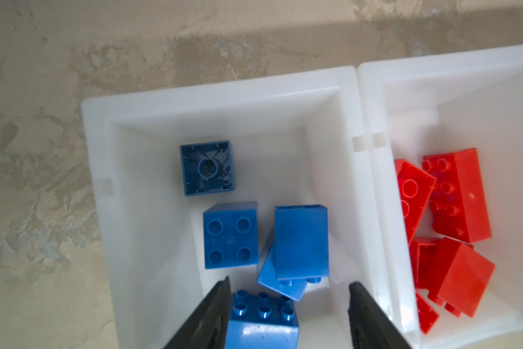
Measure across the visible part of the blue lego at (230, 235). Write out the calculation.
Real size ≈ 3.1 cm
Opposite edges: (204, 236), (258, 234)
Size in pixels = √((258 − 204)² + (236 − 234)²) = 54 px
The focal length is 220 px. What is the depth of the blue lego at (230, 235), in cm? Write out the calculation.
Depth = focal length × real size ÷ size in pixels = 220 × 3.1 ÷ 54 = 12.6 cm
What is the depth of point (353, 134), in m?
0.11
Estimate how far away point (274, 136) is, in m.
0.17
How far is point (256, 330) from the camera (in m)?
0.14
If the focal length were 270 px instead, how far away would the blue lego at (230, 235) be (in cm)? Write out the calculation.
Depth = focal length × real size ÷ size in pixels = 270 × 3.1 ÷ 54 = 15.5 cm
